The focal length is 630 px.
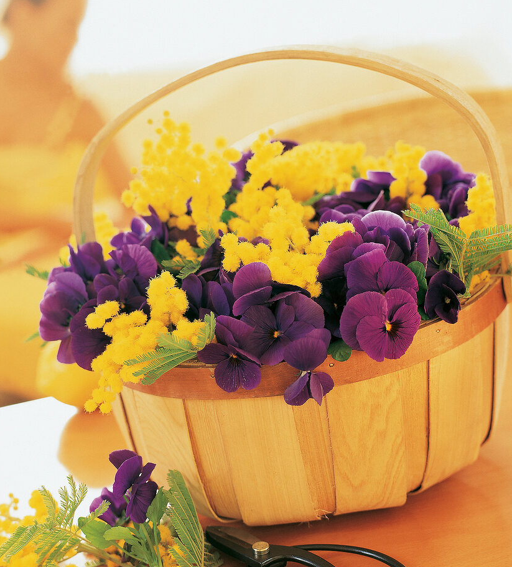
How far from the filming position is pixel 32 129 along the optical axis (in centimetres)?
162

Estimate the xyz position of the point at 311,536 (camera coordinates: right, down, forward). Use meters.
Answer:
(0.05, 0.23, 0.56)

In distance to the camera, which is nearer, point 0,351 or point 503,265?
point 503,265

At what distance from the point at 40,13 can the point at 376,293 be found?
1.48m

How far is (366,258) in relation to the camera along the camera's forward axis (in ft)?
1.49

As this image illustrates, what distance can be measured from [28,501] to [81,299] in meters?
0.23

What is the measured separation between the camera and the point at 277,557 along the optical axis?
1.61 feet

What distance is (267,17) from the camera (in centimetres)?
172

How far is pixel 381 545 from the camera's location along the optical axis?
21.1 inches

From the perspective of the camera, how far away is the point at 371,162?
2.38 feet

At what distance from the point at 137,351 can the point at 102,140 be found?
0.97ft

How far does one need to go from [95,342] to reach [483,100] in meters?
0.96

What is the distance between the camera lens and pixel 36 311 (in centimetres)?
159

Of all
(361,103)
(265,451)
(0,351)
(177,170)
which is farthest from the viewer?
(0,351)

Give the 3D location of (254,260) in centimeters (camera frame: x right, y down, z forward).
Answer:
(0, -2, 48)

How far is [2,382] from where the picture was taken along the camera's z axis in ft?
5.19

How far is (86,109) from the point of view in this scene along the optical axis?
167 cm

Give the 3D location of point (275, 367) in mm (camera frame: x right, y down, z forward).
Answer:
(15, 64, 472)

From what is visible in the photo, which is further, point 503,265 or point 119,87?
point 119,87

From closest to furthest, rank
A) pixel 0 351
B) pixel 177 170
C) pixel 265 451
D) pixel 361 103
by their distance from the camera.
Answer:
pixel 265 451, pixel 177 170, pixel 361 103, pixel 0 351

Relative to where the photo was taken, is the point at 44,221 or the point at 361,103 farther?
the point at 44,221

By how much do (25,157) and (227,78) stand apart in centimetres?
59

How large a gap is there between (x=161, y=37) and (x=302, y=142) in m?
0.68
